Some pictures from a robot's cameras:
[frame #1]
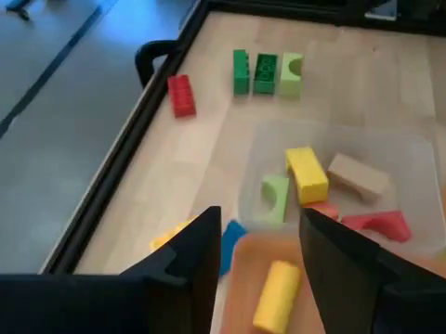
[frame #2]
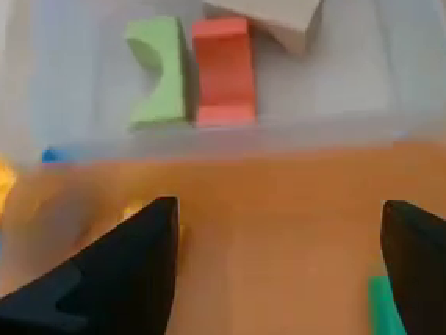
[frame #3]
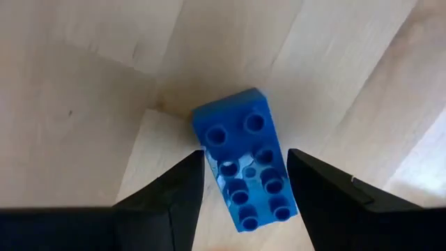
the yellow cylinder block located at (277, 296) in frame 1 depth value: 26.8 cm
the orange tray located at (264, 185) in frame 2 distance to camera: 22.7 cm
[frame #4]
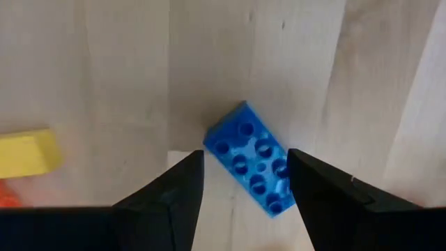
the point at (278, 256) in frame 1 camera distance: 29.5 cm
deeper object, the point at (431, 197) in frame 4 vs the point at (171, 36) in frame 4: the point at (431, 197) in frame 4
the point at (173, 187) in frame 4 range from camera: 6.8 cm
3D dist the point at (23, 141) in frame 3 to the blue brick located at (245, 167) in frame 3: 11.0 cm
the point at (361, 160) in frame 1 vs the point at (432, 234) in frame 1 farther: the point at (361, 160) in frame 1
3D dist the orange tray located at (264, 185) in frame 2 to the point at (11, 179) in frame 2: 12.8 cm
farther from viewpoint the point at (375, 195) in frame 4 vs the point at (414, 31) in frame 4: the point at (414, 31) in frame 4
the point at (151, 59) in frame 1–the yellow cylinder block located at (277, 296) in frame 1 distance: 38.7 cm
